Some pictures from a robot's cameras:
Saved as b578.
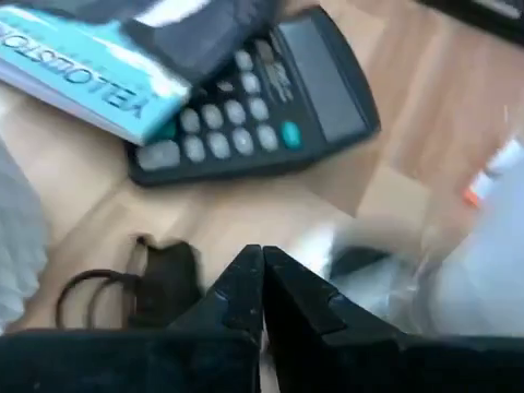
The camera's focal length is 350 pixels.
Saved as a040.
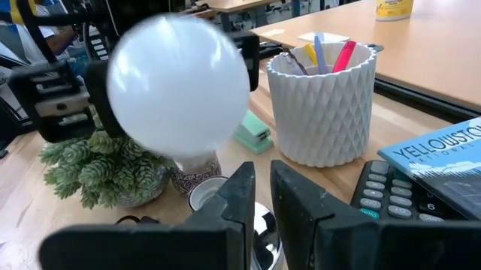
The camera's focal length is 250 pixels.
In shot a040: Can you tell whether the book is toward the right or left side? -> right
